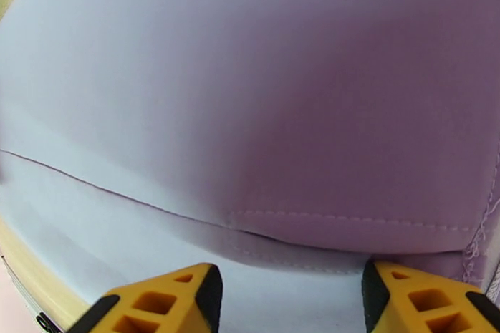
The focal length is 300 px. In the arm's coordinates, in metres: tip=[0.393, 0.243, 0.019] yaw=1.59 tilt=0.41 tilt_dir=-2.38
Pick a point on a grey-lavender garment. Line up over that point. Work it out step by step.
Grey-lavender garment: at (285, 80)
Going straight down, the gripper lands at: (302, 264)
Offset right in the picture ≈ -0.005 m
Offset up in the picture ≈ 0.062 m
Picture right, in the arm's axes = (cos(yaw), sin(yaw)) = (cos(1.59), sin(1.59)) = (-0.019, 1.000)
Picture up, in the arm's axes = (-sin(yaw), cos(yaw)) = (-1.000, -0.019)
Move = offset right * picture right + offset up * picture up = -0.005 * (-0.019, 1.000) + 0.062 * (-1.000, -0.019) = (-0.062, -0.006) m
Goal = tip + move = (0.393, 0.243) + (-0.062, -0.006) = (0.331, 0.237) m
Distance to move = sqrt((-0.062)^2 + (-0.006)^2) = 0.062 m
Lined up to begin with (within 0.02 m)? 0.062 >= 0.02, so no
